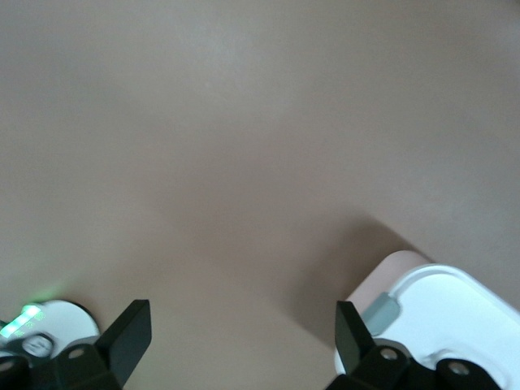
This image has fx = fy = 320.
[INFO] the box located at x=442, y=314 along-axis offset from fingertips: 26.2 cm
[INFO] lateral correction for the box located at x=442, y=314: right
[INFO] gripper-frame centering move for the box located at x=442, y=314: right: 26.1 cm / down: 12.3 cm
